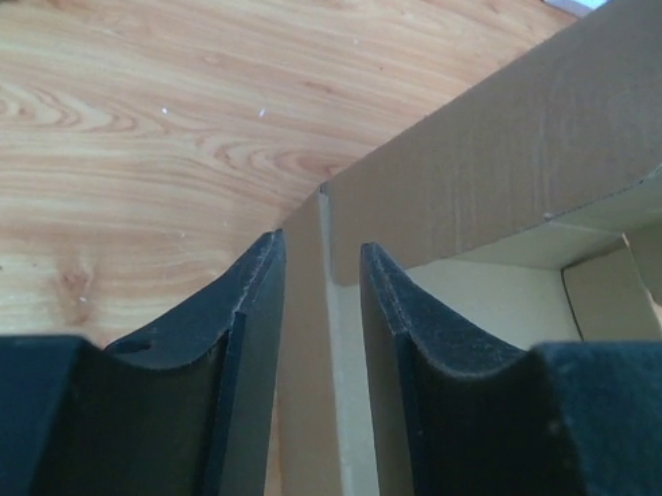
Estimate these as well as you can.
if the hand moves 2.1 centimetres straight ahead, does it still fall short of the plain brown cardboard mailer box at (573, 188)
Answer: no
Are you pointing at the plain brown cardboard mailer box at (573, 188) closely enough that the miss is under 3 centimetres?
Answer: no
